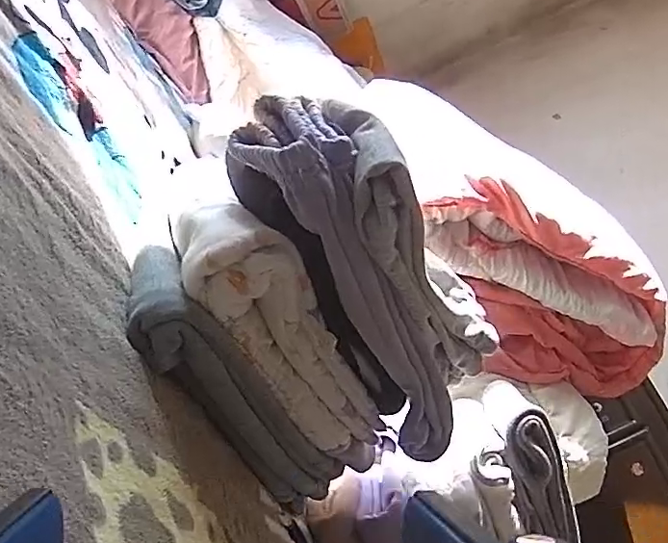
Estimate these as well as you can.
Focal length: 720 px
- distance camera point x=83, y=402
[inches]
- 11.9 inches
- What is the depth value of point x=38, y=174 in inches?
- 14.9 inches
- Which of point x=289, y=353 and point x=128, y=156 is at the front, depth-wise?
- Point x=289, y=353
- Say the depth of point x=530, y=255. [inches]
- 41.3 inches
